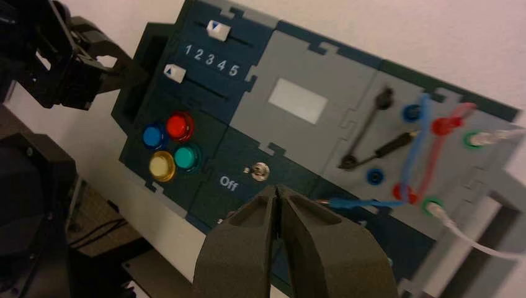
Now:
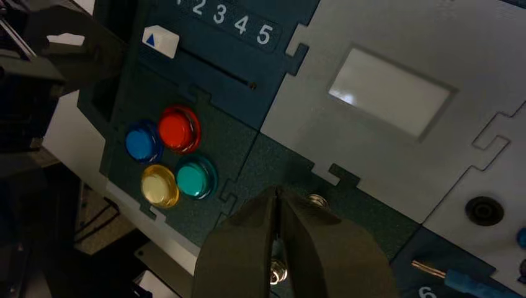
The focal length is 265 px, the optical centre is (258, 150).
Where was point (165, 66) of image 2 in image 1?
[174, 89]
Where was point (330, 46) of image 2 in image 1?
[268, 77]
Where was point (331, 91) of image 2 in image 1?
[269, 100]
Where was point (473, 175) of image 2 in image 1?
[342, 143]
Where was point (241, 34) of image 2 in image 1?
[221, 70]
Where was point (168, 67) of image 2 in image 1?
[176, 89]
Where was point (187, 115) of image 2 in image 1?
[186, 116]
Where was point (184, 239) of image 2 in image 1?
[175, 204]
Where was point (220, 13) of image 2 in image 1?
[210, 59]
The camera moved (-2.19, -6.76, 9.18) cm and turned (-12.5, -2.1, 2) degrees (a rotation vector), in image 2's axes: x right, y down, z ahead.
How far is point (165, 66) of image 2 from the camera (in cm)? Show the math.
In image 1: (174, 89)
Lens distortion: small
Corrected for the turn = (174, 89) rotated by (12.5, 2.1, -2) degrees = (175, 28)
Parallax in y = 28 - 66 = -38 px
Pixels from centre = 28 - 150 = -122 px
Depth = (focal length × move down - pixels from centre × move ahead) / parallax = (265 × (-6.76) - (-122) × 9.18) / (-38) = (-1791.4 - (-1119.96)) / (-38) = -671.44 / (-38) = 17.7 cm
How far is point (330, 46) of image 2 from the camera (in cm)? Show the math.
In image 1: (268, 77)
Lens distortion: small
Corrected for the turn = (268, 77) rotated by (12.5, 2.1, -2) degrees = (275, 9)
Parallax in x = 275 - 330 = -55 px
Pixels from centre = 275 - 258 = 17 px
Depth = (focal length × move right - pixels from centre × move ahead) / parallax = (265 × (-2.19) - 17 × 9.18) / (-55) = (-580.35 - 156.06) / (-55) = -736.41 / (-55) = 13.4 cm
